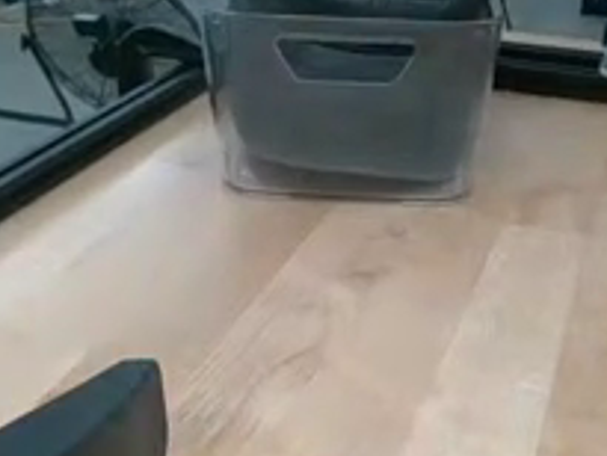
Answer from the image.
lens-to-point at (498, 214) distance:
533 millimetres
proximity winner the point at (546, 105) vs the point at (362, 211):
The point at (362, 211)
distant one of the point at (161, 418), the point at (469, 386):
The point at (469, 386)
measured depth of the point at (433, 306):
444 millimetres
